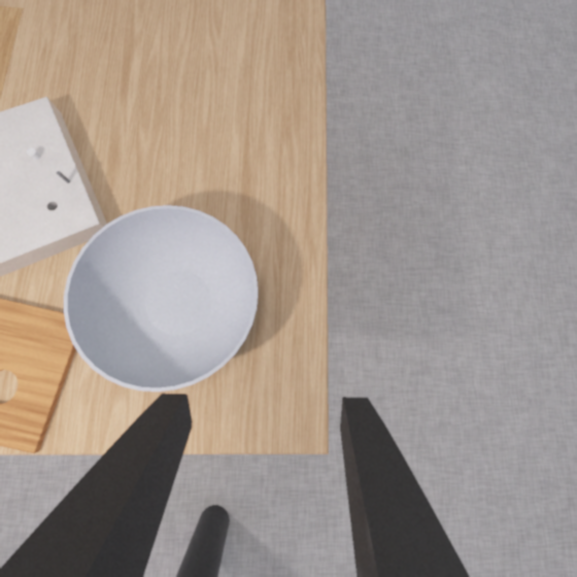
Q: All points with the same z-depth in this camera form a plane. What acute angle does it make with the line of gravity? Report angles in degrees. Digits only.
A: 78
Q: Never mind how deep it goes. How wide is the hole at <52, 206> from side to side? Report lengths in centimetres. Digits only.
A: 1.1
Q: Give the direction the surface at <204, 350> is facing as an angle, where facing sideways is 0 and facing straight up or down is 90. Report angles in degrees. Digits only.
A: 48
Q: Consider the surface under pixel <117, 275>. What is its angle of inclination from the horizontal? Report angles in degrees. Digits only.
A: 45
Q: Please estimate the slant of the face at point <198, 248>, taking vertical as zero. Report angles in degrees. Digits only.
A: 48
